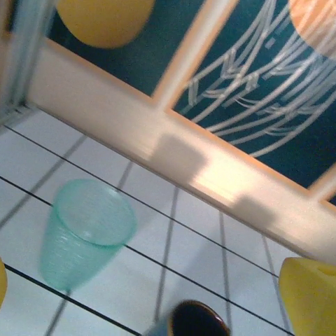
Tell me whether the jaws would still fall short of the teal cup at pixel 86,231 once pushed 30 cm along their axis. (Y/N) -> N
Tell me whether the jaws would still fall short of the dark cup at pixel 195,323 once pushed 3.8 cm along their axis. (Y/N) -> Y
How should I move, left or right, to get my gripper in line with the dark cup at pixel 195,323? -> Right
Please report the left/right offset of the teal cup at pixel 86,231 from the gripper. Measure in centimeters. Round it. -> 5 cm left
